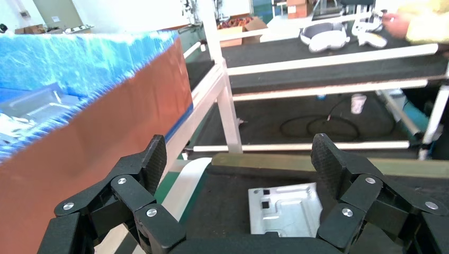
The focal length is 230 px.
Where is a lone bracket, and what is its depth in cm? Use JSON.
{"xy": [283, 209], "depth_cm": 38.2}
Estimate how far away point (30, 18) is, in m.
4.153
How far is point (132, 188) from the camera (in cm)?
9.9
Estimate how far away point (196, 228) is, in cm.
38.6
